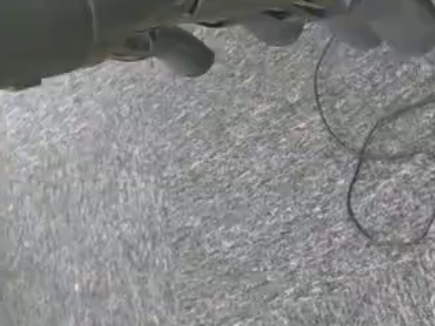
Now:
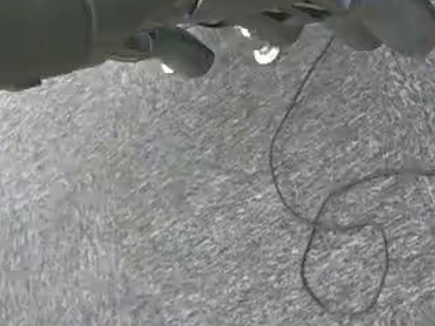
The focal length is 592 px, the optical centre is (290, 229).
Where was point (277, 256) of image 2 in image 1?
[322, 187]
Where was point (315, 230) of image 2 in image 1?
[362, 159]
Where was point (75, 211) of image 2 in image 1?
[113, 143]
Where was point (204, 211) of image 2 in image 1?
[244, 141]
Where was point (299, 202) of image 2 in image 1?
[345, 131]
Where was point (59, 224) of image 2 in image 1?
[98, 157]
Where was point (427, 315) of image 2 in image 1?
out of view
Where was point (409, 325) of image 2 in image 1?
out of view
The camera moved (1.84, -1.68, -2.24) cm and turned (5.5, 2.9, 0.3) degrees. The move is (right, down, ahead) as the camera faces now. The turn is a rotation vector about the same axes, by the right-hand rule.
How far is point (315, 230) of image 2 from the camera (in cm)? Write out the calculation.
Same point in image 1: (362, 159)
Lens distortion: small
Corrected for the turn = (362, 159) rotated by (-5.5, -2.9, -0.3) degrees = (331, 216)
Parallax in x = 331 - 315 = 16 px
Pixels from centre = 331 - 290 = 41 px
Depth = (focal length * move right - pixels from centre * move ahead) / parallax = (592 * 1.84 - 41 * (-2.24)) / 16 = (1089.28 - (-91.84)) / 16 = 1181.12 / 16 = 73.8 cm
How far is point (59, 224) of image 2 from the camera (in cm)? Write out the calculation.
Same point in image 1: (98, 157)
Lens distortion: small
Corrected for the turn = (98, 157) rotated by (-5.5, -2.9, -0.3) degrees = (66, 215)
Parallax in y = 215 - 224 = -9 px, too small to triangulate
Depth ~ 106.4 cm
